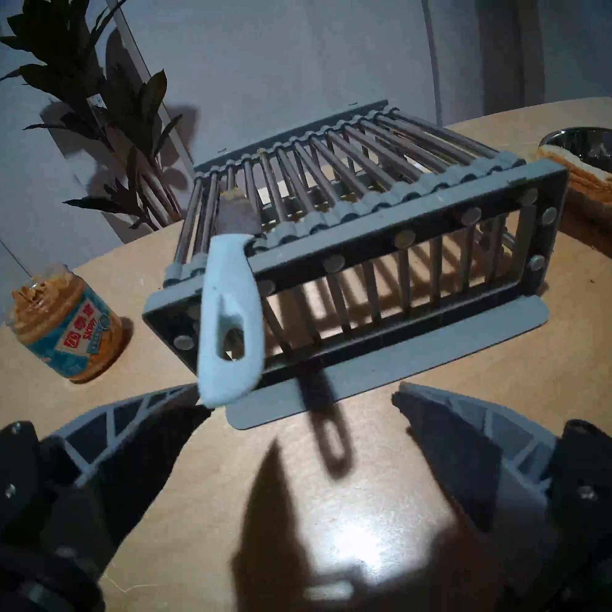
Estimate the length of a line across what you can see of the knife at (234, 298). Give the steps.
Real span ≈ 2.0 cm
Edge pixels: (202, 296), (260, 300)
Span in the image = sqrt((260 - 202)^2 + (300 - 296)^2) = 58 px
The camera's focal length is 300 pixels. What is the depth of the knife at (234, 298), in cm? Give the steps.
Depth = focal length * real span / span in the image = 300 * 2.0 / 58 = 10.3 cm
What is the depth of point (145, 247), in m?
0.411
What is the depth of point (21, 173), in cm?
129.3
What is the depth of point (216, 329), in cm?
8.8
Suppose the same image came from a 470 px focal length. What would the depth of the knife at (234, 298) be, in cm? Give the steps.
Depth = focal length * real span / span in the image = 470 * 2.0 / 58 = 16.2 cm
